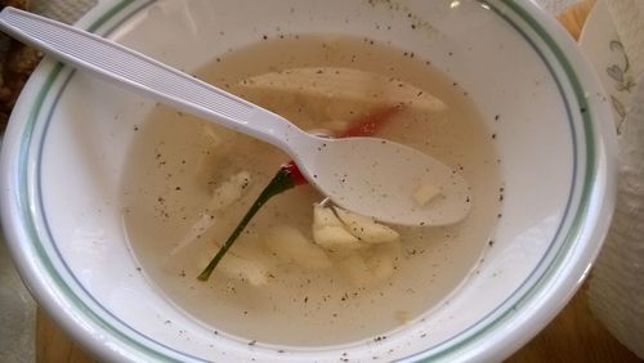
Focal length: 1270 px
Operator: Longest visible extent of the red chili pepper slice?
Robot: around 75 mm
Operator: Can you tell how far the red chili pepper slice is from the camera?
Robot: around 356 mm
